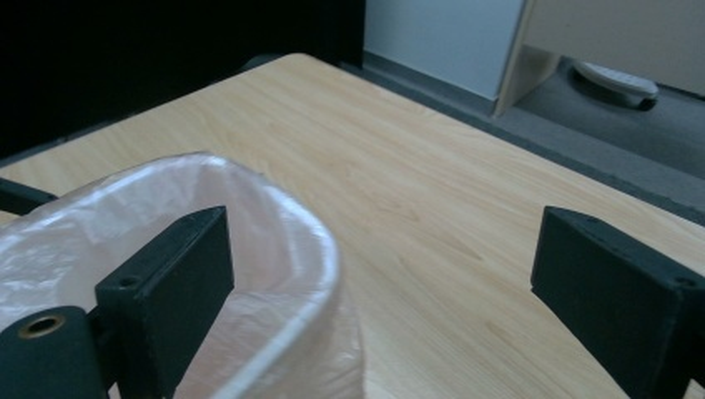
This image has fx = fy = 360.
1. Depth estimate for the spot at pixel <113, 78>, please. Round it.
~107 centimetres
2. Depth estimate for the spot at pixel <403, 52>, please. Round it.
~172 centimetres
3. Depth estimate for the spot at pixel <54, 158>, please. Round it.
~45 centimetres
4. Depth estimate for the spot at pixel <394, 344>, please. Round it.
~28 centimetres
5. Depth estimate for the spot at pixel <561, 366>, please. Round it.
~27 centimetres
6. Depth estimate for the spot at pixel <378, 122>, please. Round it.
~50 centimetres
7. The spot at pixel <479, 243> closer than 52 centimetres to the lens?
yes
